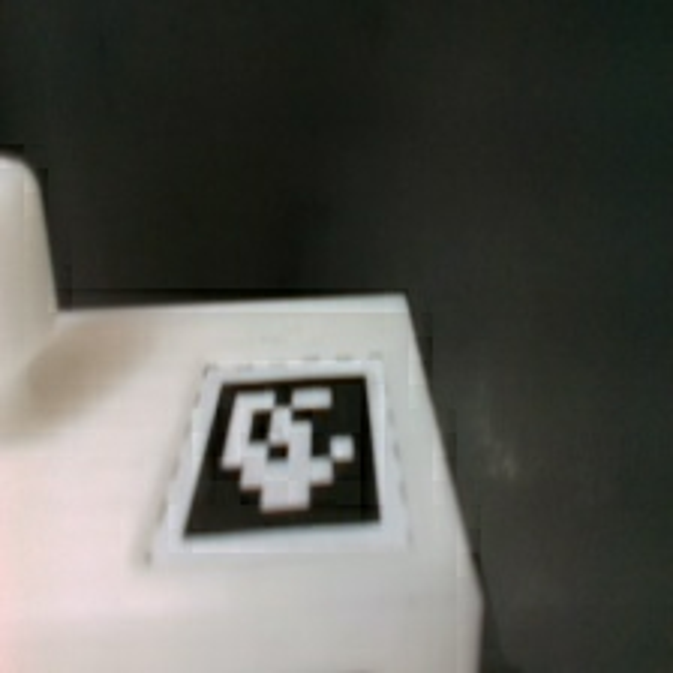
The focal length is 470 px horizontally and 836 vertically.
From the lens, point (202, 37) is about 4.7 inches away.
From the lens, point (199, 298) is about 5.3 inches away.
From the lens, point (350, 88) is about 4.8 inches away.
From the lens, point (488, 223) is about 5.2 inches away.
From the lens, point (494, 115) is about 4.9 inches away.
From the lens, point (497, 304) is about 5.4 inches away.
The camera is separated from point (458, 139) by 5.0 inches.
